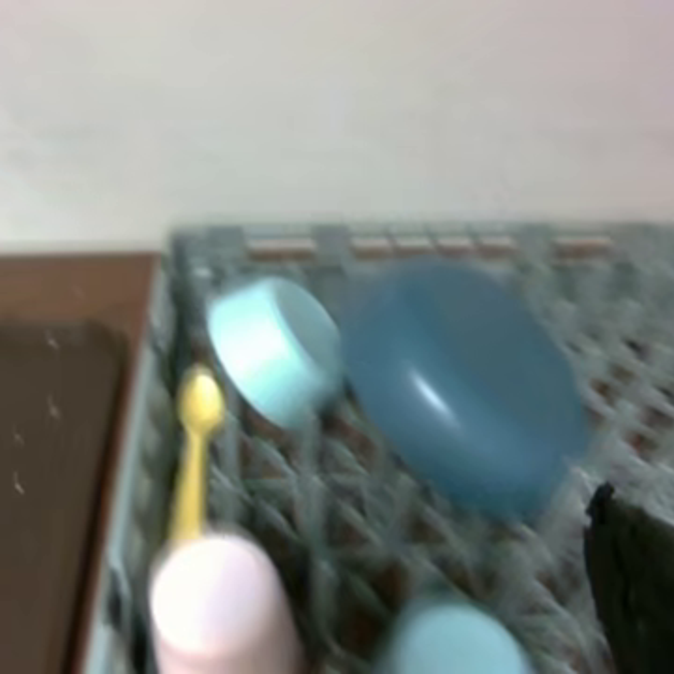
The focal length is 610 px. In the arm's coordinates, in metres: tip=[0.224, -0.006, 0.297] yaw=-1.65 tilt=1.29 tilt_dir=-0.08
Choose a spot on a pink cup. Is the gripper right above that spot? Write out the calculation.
Pink cup: at (225, 633)
Going straight down, the gripper lands: below the image
Error right in the image ≈ -0.022 m
Error up in the image ≈ 0.060 m
Image right, in the arm's axes = (cos(yaw), sin(yaw)) = (cos(-1.65), sin(-1.65)) = (-0.079, -0.997)
Image up, in the arm's axes = (-sin(yaw), cos(yaw)) = (0.997, -0.079)
Move = error right × image right + error up × image up = -0.022 × (-0.079, -0.997) + 0.060 × (0.997, -0.079) = (0.062, 0.017) m
New position = tip + move = (0.224, -0.006) + (0.062, 0.017) = (0.286, 0.011) m
Length of the move = √(0.062² + 0.017²) = 0.064 m
Lined up (within 0.02 m)? 0.064 ≥ 0.02, so no
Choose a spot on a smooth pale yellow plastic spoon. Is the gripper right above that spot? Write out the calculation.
Smooth pale yellow plastic spoon: at (199, 394)
Going straight down, the gripper lands: below the image
Error right in the image ≈ -0.064 m
Error up in the image ≈ 0.282 m
Image right, in the arm's axes = (cos(yaw), sin(yaw)) = (cos(-1.65), sin(-1.65)) = (-0.079, -0.997)
Image up, in the arm's axes = (-sin(yaw), cos(yaw)) = (0.997, -0.079)
Move = error right × image right + error up × image up = -0.064 × (-0.079, -0.997) + 0.282 × (0.997, -0.079) = (0.286, 0.042) m
New position = tip + move = (0.224, -0.006) + (0.286, 0.042) = (0.510, 0.036) m
Length of the move = √(0.286² + 0.042²) = 0.289 m
Lined up (within 0.02 m)? 0.289 ≥ 0.02, so no
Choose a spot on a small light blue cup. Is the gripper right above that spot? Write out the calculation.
Small light blue cup: at (270, 326)
Going straight down, the gripper lands: below the image
Error right in the image ≈ -0.007 m
Error up in the image ≈ 0.272 m
Image right, in the arm's axes = (cos(yaw), sin(yaw)) = (cos(-1.65), sin(-1.65)) = (-0.079, -0.997)
Image up, in the arm's axes = (-sin(yaw), cos(yaw)) = (0.997, -0.079)
Move = error right × image right + error up × image up = -0.007 × (-0.079, -0.997) + 0.272 × (0.997, -0.079) = (0.272, -0.015) m
New position = tip + move = (0.224, -0.006) + (0.272, -0.015) = (0.496, -0.021) m
Length of the move = √(0.272² + (-0.015)²) = 0.272 m
Lined up (within 0.02 m)? 0.272 ≥ 0.02, so no
